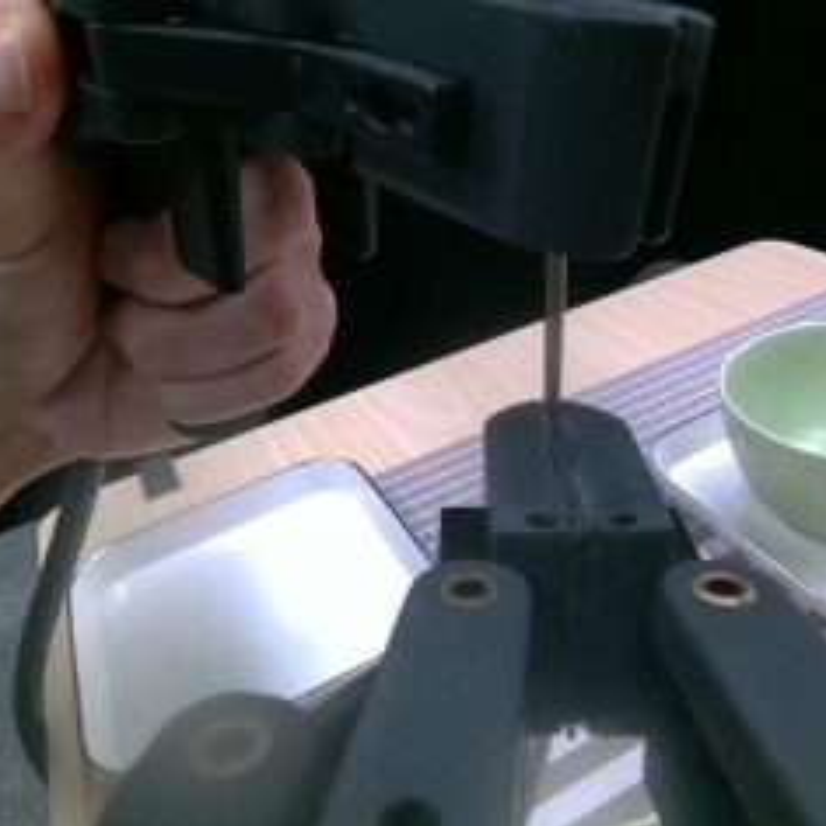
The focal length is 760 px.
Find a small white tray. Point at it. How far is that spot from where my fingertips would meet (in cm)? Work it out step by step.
Where the fingertips would meet: at (541, 462), depth ≈ 11.2 cm
Small white tray: at (239, 600), depth ≈ 36.2 cm
Forward = object depth - fingertip depth = 36.2 - 11.2 = 25.0 cm
Right of the fingertips ≈ -12.4 cm
Down from the fingertips ≈ 8.1 cm
Distance = √(forward² + right² + down²) = √(25.0² + (-12.4)² + 8.1²) = 29.1 cm
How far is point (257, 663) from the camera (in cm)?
32.8
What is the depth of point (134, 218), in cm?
15.4
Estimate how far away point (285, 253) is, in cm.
15.6
